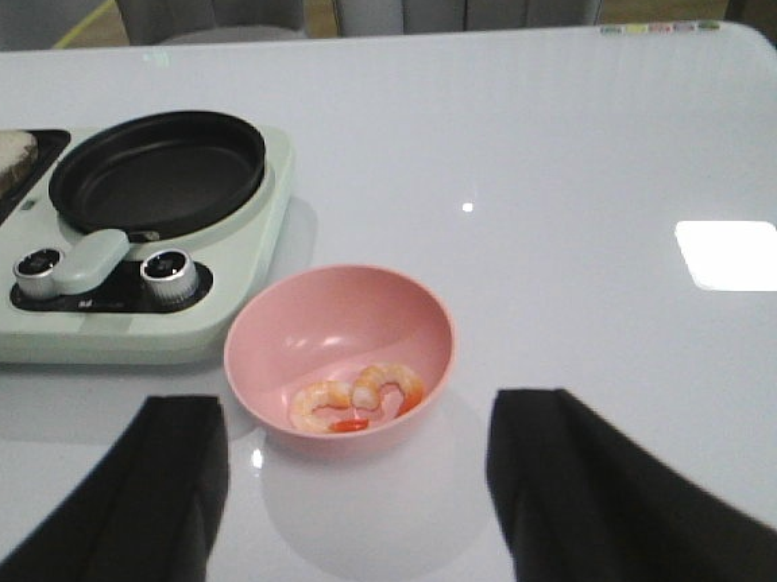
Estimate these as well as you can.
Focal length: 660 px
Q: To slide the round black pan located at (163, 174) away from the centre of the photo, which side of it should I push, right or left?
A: right
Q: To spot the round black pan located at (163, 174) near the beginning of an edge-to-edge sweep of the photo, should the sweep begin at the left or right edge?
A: left
